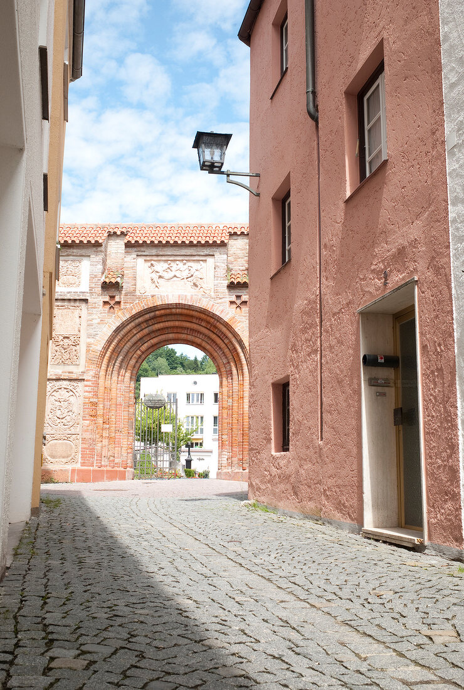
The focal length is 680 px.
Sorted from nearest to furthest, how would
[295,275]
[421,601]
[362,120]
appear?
[421,601]
[362,120]
[295,275]

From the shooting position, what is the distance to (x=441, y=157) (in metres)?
5.03

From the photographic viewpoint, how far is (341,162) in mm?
7293

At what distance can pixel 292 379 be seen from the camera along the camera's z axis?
28.5ft

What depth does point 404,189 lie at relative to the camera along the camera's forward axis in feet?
18.5

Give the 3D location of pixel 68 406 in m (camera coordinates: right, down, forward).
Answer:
(-4.82, 1.82, 20.12)

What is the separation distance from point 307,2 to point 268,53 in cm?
282

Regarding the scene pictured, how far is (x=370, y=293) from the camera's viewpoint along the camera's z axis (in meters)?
6.31

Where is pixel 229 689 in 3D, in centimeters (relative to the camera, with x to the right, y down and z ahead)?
(-1, 120, 238)

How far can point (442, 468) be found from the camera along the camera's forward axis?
4820 mm

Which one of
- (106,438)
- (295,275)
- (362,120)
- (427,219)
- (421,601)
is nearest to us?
(421,601)

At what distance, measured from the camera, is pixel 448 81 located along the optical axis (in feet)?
16.3

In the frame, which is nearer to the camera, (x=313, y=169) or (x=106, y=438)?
(x=313, y=169)

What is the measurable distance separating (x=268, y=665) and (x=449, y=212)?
3.41 m

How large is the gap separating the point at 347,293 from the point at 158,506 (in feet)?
16.3

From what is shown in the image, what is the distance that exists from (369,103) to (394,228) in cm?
198

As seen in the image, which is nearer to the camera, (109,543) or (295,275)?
(109,543)

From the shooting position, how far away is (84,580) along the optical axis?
423 centimetres

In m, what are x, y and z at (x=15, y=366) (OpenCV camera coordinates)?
(-1.25, 0.12, 3.93)

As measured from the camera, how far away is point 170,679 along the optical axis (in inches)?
97.6

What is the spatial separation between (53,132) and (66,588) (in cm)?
628

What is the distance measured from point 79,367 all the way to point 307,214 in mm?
13338

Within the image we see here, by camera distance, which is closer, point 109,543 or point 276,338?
point 109,543
